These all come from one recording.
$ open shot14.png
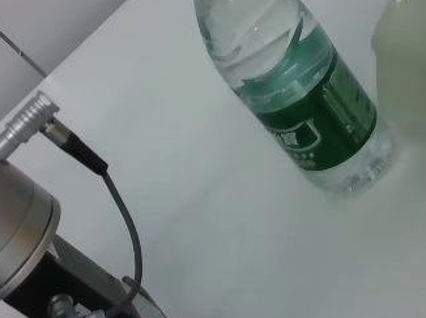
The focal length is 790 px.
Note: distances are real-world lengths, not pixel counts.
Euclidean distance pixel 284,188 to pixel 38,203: 7.5 inches.
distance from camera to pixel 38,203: 14.0 inches.
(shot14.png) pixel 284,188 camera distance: 19.8 inches.
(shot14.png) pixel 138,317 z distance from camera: 14.2 inches.
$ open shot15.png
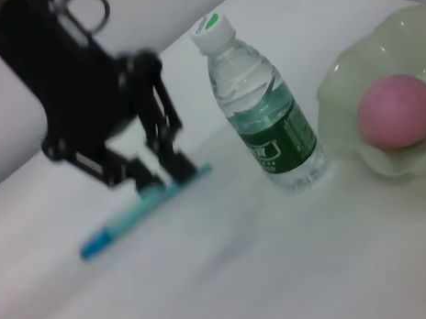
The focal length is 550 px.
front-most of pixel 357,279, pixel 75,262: Pixel 357,279.
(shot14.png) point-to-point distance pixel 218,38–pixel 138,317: 5.7 inches.
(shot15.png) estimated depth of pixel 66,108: 14.8 inches.
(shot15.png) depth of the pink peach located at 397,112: 17.2 inches.
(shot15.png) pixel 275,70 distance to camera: 18.1 inches.
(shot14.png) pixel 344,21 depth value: 23.0 inches.
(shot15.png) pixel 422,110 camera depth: 17.2 inches.
